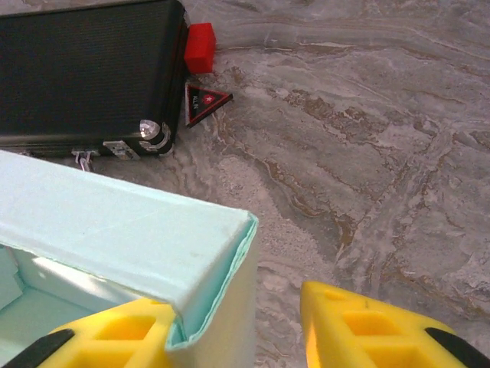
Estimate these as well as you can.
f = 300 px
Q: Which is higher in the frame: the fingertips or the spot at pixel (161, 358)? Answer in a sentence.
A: The fingertips are higher in the frame.
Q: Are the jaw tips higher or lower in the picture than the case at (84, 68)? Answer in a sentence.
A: In the picture, the jaw tips appear lower than the case at (84, 68).
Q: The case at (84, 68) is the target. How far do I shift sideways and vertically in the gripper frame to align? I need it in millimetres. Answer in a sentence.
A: The alignment correction needed for the case at (84, 68) in the tool frame is 192 mm to the left and 46 mm up.
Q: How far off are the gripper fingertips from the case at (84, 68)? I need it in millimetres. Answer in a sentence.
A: The fingertips are 368 mm from the case at (84, 68).
